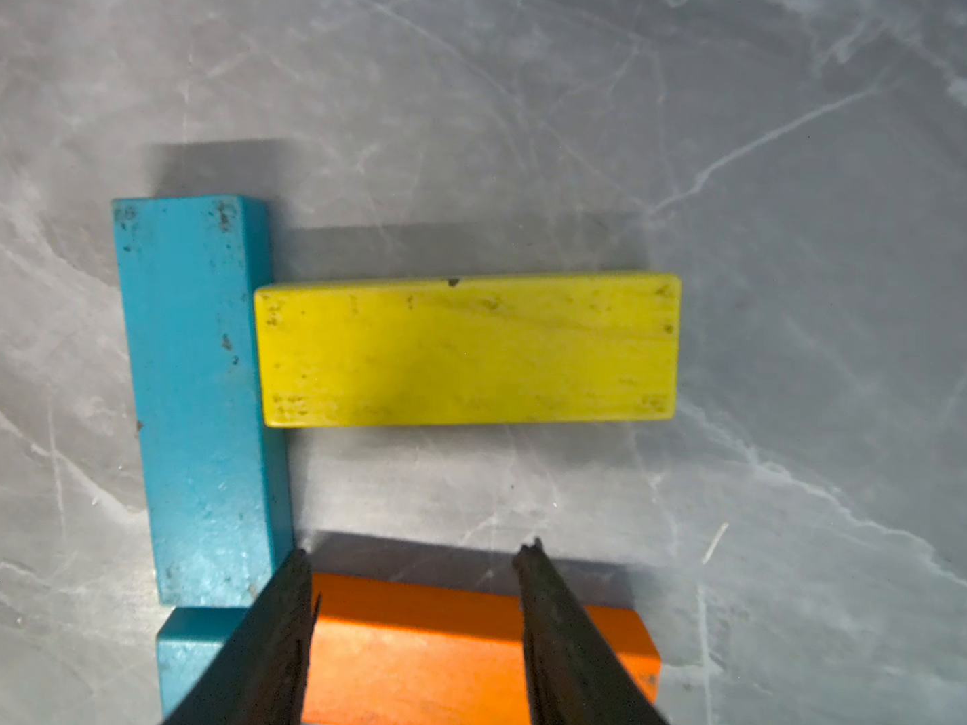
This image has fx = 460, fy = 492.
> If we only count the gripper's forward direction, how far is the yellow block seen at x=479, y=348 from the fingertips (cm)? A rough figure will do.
2 cm
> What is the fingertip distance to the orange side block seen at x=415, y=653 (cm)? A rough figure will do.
3 cm
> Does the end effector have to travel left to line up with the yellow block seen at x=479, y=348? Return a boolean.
false
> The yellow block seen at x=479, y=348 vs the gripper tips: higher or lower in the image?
higher
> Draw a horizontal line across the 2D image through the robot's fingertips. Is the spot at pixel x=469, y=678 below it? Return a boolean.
true
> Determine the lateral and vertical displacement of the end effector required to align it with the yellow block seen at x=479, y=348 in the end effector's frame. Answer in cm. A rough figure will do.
1 cm right, 4 cm up
